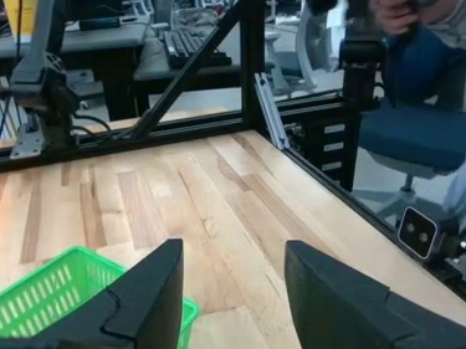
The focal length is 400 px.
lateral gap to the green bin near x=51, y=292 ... 14.4 centimetres to the left
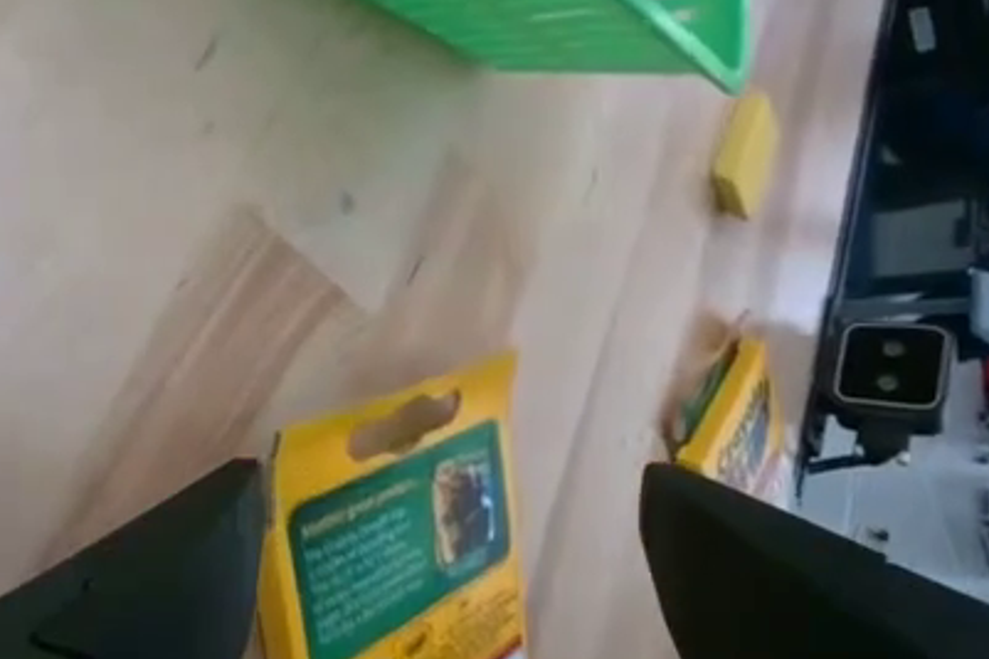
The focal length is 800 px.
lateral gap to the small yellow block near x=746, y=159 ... 13.1 centimetres to the right
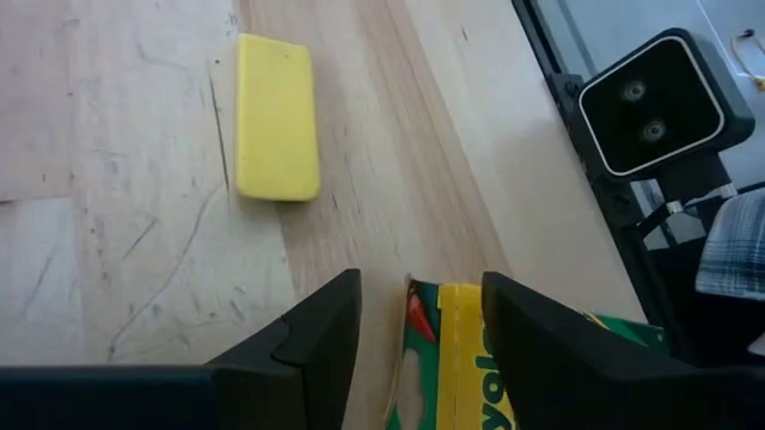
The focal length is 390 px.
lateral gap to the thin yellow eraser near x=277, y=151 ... 3.9 centimetres to the left
